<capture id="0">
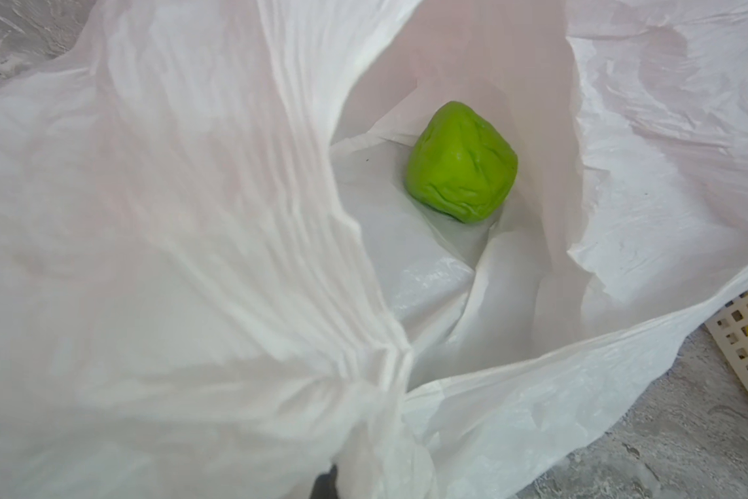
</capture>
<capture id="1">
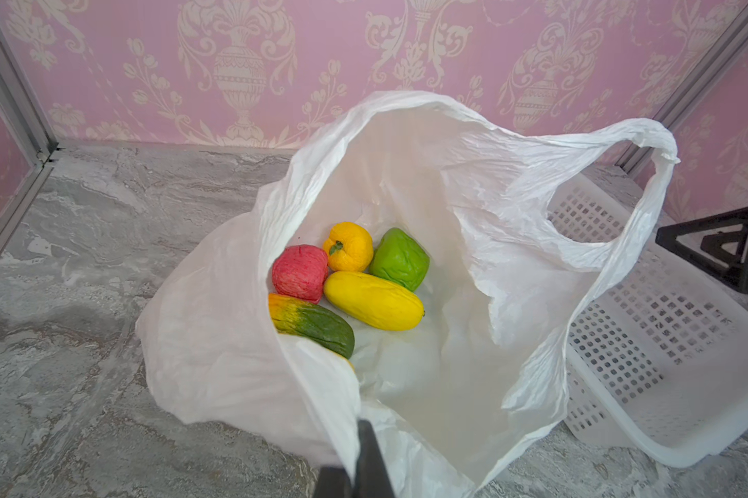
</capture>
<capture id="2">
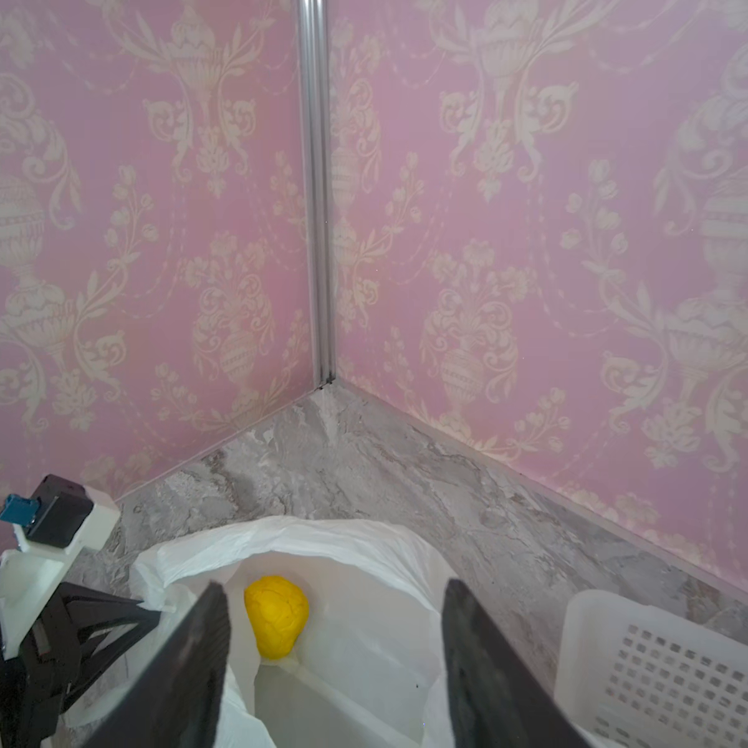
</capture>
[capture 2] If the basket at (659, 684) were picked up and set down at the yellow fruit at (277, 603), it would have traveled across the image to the left.
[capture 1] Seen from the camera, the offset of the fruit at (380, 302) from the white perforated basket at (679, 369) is 0.384 m left, 0.086 m up and 0.036 m back.
